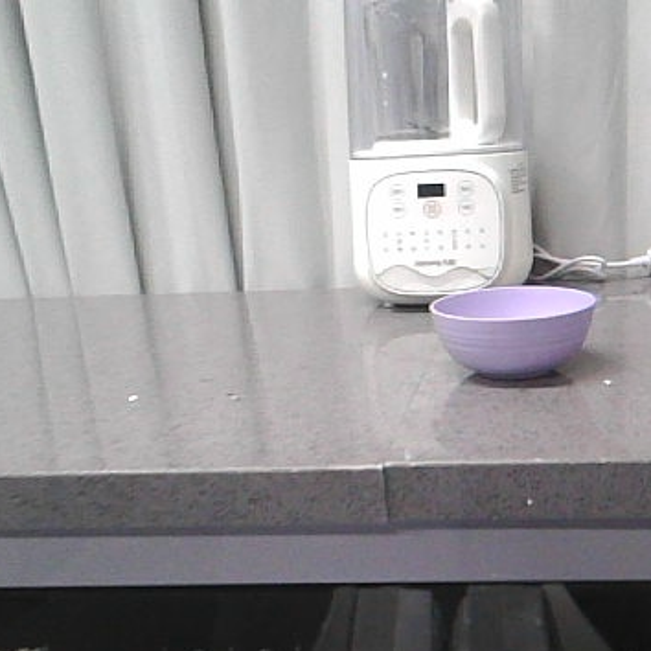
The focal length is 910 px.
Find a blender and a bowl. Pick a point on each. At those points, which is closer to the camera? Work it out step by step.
Blender: at (433, 157), depth ≈ 95.4 cm
Bowl: at (513, 333), depth ≈ 67.7 cm
Comparison: 67.7 < 95.4
Closer to the camera: bowl
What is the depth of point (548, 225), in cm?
114.8
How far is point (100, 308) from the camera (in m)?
1.145
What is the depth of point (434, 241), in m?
0.971
